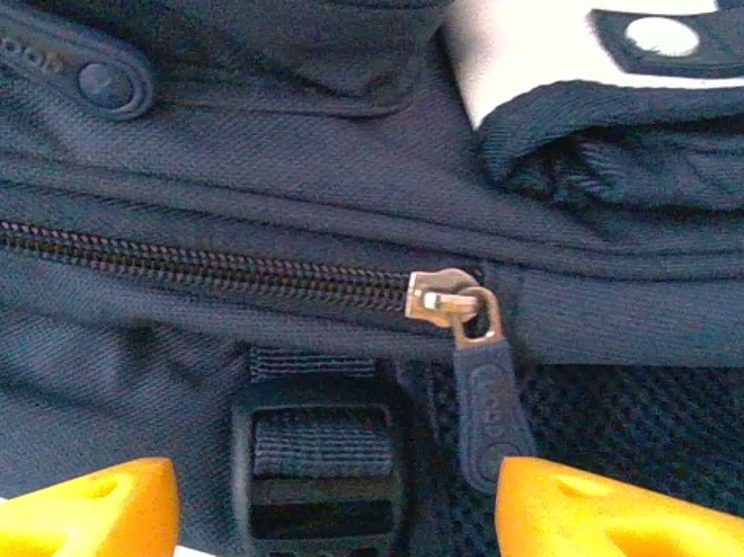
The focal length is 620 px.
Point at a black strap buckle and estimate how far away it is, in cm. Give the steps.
Position in the image: (305, 524)
Edge pixels: (234, 489), (405, 489)
Apparent size = 405 - 234 = 171 px
Actual size: about 3.2 cm
Depth = focal length * actual size / apparent size = 620 * 3.2 / 171 = 11.6 cm
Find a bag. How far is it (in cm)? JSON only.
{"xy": [294, 338], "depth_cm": 11.9}
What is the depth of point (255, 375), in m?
0.127
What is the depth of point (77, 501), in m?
0.076
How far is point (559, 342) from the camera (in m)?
0.120
